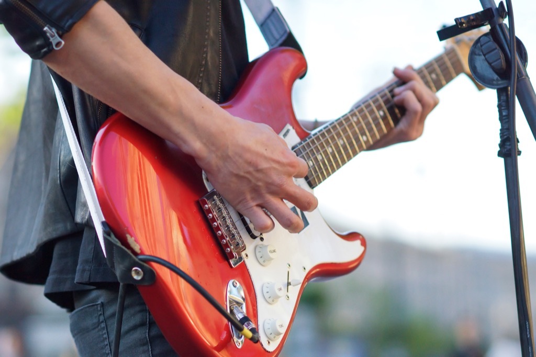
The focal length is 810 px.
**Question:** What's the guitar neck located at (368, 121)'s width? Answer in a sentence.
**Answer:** I'd put it at 5.2 centimeters.

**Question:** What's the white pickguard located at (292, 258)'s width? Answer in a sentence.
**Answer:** I'd put it at 23.2 centimeters.

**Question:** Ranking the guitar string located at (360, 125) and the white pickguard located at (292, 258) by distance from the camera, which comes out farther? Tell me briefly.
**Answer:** The guitar string, by depth.

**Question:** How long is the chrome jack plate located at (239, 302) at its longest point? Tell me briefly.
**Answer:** Around 6.6 centimeters long.

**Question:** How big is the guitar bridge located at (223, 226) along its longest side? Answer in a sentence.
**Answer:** I'd guess 7.7 centimeters.

